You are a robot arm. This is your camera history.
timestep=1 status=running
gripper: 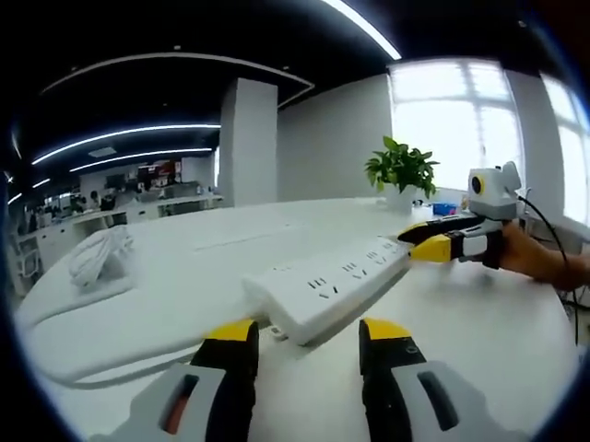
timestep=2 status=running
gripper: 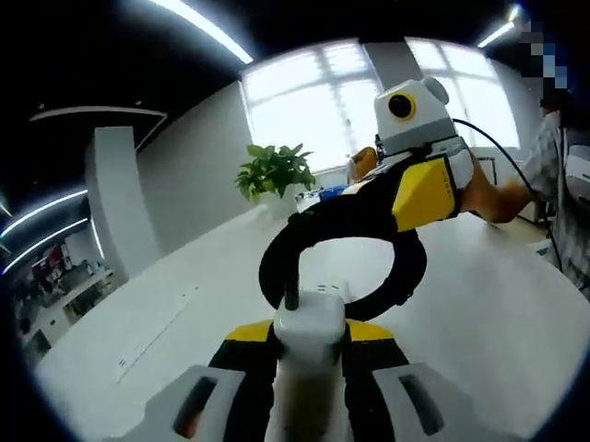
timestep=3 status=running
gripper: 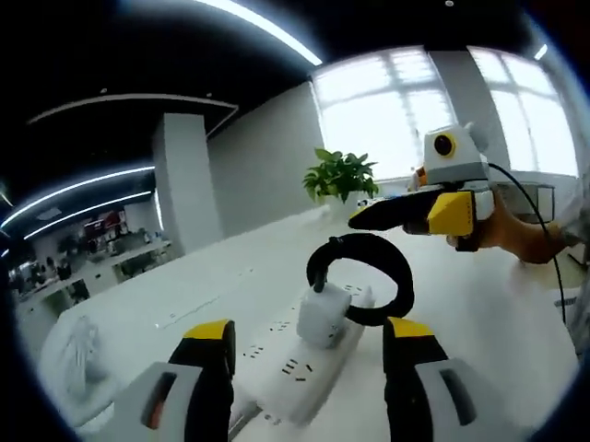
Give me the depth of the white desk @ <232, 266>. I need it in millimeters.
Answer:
537 mm
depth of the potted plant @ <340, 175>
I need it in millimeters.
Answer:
856 mm
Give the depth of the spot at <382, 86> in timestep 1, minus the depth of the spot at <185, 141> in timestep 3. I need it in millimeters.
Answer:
-300 mm
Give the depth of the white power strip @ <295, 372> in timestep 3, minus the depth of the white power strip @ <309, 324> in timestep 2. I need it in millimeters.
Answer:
39 mm
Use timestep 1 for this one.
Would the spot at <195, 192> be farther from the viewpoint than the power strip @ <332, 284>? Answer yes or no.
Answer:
yes
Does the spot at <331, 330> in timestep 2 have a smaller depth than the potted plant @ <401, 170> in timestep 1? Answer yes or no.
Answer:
yes
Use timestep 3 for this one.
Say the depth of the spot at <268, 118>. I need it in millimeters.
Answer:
2662 mm
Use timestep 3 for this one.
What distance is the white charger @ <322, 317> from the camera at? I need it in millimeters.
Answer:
143 mm
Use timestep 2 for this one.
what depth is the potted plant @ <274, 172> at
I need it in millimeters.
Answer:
810 mm
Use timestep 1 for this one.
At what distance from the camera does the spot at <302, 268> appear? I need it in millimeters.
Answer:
176 mm
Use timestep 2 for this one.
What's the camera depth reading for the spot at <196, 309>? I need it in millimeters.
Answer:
274 mm
